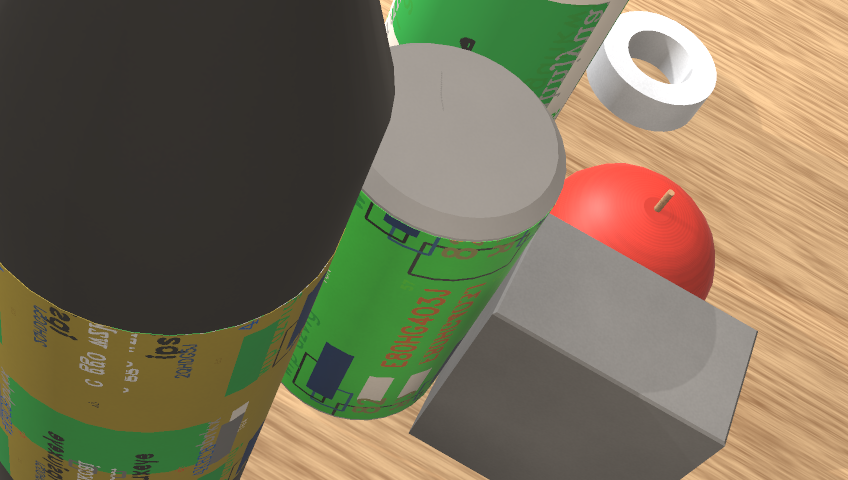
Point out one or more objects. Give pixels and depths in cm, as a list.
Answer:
- can (428, 232): 26.7 cm

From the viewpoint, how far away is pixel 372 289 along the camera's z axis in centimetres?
29.3

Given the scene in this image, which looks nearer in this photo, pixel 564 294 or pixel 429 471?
pixel 564 294

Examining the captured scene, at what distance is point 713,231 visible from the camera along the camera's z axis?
18.11 inches

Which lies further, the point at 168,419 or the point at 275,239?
the point at 168,419

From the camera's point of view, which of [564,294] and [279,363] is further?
[564,294]

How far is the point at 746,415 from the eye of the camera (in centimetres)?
41.2

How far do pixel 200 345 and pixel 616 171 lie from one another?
214mm

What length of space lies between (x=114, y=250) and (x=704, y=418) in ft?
0.610

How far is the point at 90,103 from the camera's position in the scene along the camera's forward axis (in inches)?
6.12

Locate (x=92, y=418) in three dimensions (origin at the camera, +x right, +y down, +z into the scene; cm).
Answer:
(-7.0, 3.8, 22.7)

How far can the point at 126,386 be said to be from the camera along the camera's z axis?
0.212 m

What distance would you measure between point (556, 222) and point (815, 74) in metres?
0.281

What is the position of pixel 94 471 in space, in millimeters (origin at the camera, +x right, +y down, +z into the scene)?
(-77, 54, 251)

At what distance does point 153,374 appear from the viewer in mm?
209

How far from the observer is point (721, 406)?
302 mm

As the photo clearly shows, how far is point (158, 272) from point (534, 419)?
0.575 ft

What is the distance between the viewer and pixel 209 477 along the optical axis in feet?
0.898
